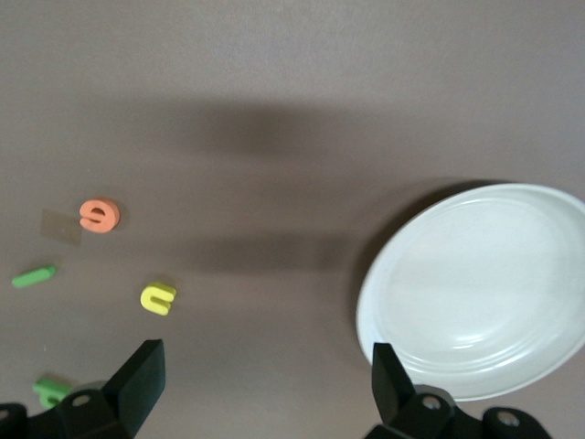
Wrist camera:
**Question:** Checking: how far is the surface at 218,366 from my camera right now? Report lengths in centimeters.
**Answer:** The surface at 218,366 is at a depth of 32.0 centimeters.

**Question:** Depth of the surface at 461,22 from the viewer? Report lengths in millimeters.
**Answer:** Measured from the camera, the surface at 461,22 is 222 millimeters away.

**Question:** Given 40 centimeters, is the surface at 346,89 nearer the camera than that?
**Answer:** yes

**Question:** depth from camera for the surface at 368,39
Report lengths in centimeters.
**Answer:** Relative to the camera, the surface at 368,39 sits at a depth of 22.4 centimeters.

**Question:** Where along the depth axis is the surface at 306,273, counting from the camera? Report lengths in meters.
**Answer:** The surface at 306,273 appears at a camera distance of 0.285 meters.

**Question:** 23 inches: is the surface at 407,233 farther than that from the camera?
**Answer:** no

